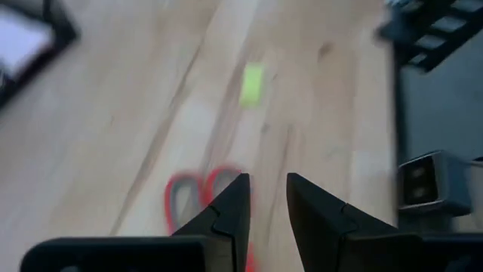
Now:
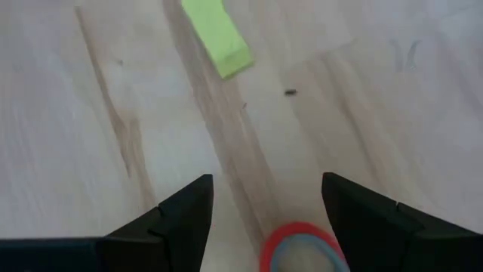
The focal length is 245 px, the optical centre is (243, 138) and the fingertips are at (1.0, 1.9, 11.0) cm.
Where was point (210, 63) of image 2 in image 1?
[239, 92]
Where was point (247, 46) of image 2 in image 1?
[259, 94]
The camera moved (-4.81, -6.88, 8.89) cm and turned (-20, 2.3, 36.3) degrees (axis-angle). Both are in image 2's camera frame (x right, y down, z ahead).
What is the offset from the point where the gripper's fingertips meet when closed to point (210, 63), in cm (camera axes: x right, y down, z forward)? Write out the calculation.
In image 1: (239, 92)
Lens distortion: small
With the camera's turn undone = (239, 92) rotated by (20, -2.3, -36.3) degrees = (170, 16)
Parallax in y = 16 - 63 = -47 px
Pixels from centre = 16 - 138 = -122 px
Depth = (focal length * move down - pixels from centre * move ahead) / parallax = (245 * (-6.88) - (-122) * 8.89) / (-47) = (-1685.6 - (-1084.58)) / (-47) = -601.02 / (-47) = 12.8 cm
Right of the camera = (x - centre x) * depth / focal length = (210 - 243) * 12.8 / 245 = -1.7 cm
Down from the camera = (y - centre y) * depth / focal length = (63 - 138) * 12.8 / 245 = -3.9 cm
Offset = (right, down, depth) - fingertips = (-1.7, -3.9, 12.8) - (1.0, 1.9, 11.0) = (-2.7, -5.8, 1.8) cm
Would closing now pinch that exact spot? no
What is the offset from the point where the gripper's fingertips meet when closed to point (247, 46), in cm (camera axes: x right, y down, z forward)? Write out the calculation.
In image 1: (259, 94)
Lens distortion: small
With the camera's turn undone = (259, 94) rotated by (20, -2.3, -36.3) degrees = (189, 4)
Parallax in x = 189 - 247 = -58 px
Pixels from centre = 189 - 243 = -54 px
Depth = (focal length * move right - pixels from centre * move ahead) / parallax = (245 * (-4.81) - (-54) * 8.89) / (-58) = (-1178.45 - (-480.06)) / (-58) = -698.39 / (-58) = 12.0 cm
Right of the camera = (x - centre x) * depth / focal length = (247 - 243) * 12.0 / 245 = 0.2 cm
Down from the camera = (y - centre y) * depth / focal length = (46 - 138) * 12.0 / 245 = -4.5 cm
Offset = (right, down, depth) - fingertips = (0.2, -4.5, 12.0) - (1.0, 1.9, 11.0) = (-0.8, -6.4, 1.0) cm
Would closing now pinch that exact spot? no
